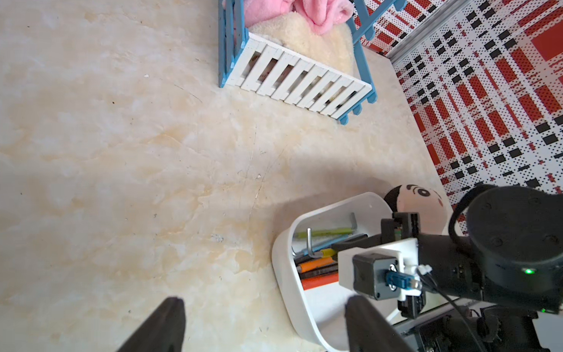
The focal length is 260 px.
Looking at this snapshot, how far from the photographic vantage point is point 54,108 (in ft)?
0.93

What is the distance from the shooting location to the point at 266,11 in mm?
430

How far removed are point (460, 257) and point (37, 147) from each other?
45.3 centimetres

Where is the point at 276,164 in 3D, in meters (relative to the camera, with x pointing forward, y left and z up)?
(0.451, 0.010, 0.019)

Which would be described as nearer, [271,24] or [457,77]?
[271,24]

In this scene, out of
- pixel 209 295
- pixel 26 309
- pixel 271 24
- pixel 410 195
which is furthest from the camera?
pixel 410 195

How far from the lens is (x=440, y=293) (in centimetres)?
27.8

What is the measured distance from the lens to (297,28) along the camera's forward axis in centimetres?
42.4

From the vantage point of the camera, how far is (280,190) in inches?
17.19

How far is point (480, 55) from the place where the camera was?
0.80 m

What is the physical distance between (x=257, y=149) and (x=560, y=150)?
2.414 feet

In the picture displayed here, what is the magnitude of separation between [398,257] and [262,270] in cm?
18.9

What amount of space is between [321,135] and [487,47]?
62.4cm

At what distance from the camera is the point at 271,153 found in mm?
454

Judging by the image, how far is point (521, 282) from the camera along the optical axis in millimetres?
199

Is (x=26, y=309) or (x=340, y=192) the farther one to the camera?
(x=340, y=192)

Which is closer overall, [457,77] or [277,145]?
[277,145]

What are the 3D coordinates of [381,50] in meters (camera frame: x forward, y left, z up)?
(0.983, -0.374, 0.446)

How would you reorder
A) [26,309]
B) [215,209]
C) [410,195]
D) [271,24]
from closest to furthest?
[26,309] < [215,209] < [271,24] < [410,195]

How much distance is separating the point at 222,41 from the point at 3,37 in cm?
30.0

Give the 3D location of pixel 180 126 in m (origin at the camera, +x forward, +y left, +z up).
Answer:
(0.370, 0.151, 0.070)

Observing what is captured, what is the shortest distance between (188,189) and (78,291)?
0.15 metres

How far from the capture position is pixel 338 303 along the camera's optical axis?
416 millimetres
